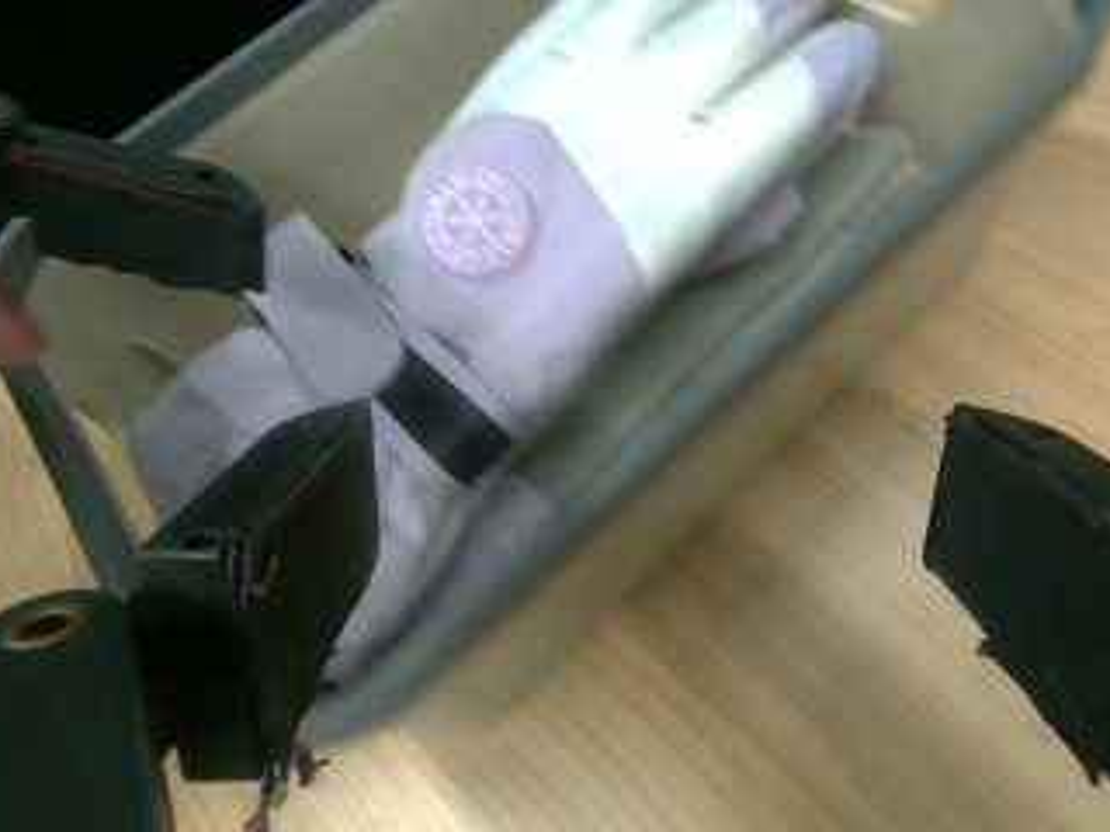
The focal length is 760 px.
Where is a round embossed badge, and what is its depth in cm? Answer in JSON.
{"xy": [473, 206], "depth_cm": 19.7}
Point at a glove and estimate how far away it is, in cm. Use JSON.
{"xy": [653, 109], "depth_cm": 19.6}
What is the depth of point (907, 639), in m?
0.20
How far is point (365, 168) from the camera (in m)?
0.27
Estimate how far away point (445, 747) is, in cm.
20.8
